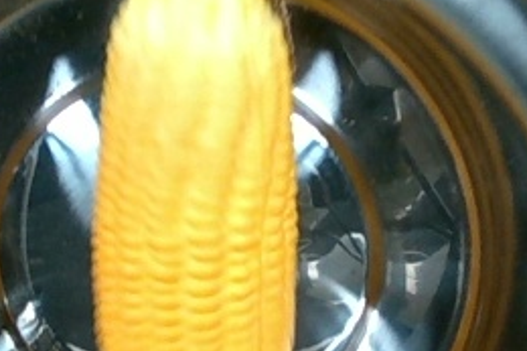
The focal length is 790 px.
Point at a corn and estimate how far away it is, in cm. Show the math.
Location: (193, 218)
Opposite edges: (94, 243), (294, 243)
Span in pixels = 294 − 94 = 200 px
True span ≈ 4.5 cm
Distance from the camera = focal length × true span ÷ span in pixels = 790 × 4.5 ÷ 200 = 17.8 cm
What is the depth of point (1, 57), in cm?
23.7
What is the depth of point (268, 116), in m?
0.161
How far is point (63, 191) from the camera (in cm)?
26.8
